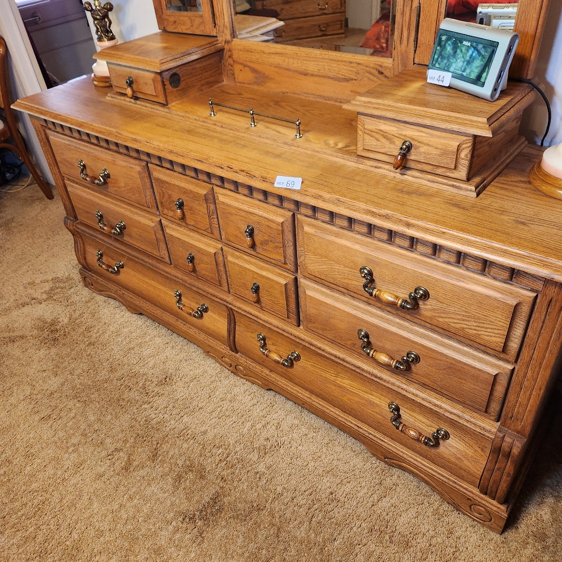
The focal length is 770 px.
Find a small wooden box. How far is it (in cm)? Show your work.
Position in the image: (441, 129)
Edges: (347, 107), (525, 141)
Size in the image = sqrt((525 - 347)^2 + (141 - 107)^2) = 181 px
Real size ≈ 37.1 cm
Distance from the camera = focal length * real size / size in the image = 770 * 37.1 / 181 = 157.8 cm
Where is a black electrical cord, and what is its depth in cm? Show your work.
Position in the image: (545, 101)
Edges: (527, 78), (544, 145)
Size in the image = sqrt((544 - 527)^2 + (145 - 78)^2) = 69 px
Real size ≈ 14.6 cm
Distance from the camera = focal length * real size / size in the image = 770 * 14.6 / 69 = 162.9 cm
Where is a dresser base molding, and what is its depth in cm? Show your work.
Position in the image: (322, 409)
Edges: (79, 271), (504, 520)
Size in the image = sqrt((504 - 79)^2 + (520 - 271)^2) = 493 px
Real size ≈ 125.5 cm
Distance from the camera = focal length * real size / size in the image = 770 * 125.5 / 493 = 196.0 cm
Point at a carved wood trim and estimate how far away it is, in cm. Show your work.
Position in the image: (320, 213)
Edges: (45, 122), (540, 287)
Size in the image = sqrt((540 - 45)^2 + (287 - 122)^2) = 522 px
Real size ≈ 109.1 cm
Distance from the camera = focal length * real size / size in the image = 770 * 109.1 / 522 = 160.9 cm
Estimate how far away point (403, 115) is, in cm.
156.1
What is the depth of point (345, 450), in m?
2.017
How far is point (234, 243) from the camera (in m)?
1.913
